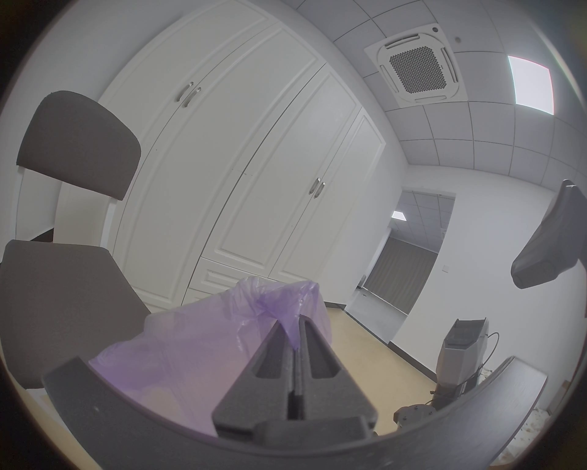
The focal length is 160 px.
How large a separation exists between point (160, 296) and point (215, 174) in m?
0.67

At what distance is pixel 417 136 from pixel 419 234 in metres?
3.81

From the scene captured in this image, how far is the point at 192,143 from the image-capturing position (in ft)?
1.74

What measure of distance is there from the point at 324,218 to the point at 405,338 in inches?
81.44

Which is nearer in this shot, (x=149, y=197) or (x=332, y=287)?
(x=149, y=197)

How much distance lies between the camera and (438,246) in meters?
4.06

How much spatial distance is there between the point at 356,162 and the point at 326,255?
686 millimetres

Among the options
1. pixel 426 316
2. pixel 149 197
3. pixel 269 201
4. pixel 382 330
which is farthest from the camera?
pixel 382 330

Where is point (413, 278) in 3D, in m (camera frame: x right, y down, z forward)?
(4.055, 1.441, 4.435)

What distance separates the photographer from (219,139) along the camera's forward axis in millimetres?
580

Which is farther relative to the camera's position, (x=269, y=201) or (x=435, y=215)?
(x=435, y=215)

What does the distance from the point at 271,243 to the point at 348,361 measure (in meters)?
1.26

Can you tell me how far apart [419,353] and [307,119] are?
268.9 cm

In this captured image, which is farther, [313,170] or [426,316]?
[426,316]

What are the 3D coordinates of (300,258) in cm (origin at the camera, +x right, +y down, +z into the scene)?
(4.6, 14.3, 99.4)

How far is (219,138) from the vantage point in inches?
22.78

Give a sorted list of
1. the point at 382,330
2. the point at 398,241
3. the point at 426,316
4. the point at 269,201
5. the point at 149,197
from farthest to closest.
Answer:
the point at 398,241, the point at 382,330, the point at 426,316, the point at 269,201, the point at 149,197

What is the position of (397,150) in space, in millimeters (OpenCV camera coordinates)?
(1709, -1403, 2107)

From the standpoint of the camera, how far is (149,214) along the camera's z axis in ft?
1.70

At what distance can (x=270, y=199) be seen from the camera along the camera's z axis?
0.78 metres

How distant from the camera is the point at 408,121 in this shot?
62.94 inches

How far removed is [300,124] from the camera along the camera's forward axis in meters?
0.73

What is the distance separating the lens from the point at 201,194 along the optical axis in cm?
61.4
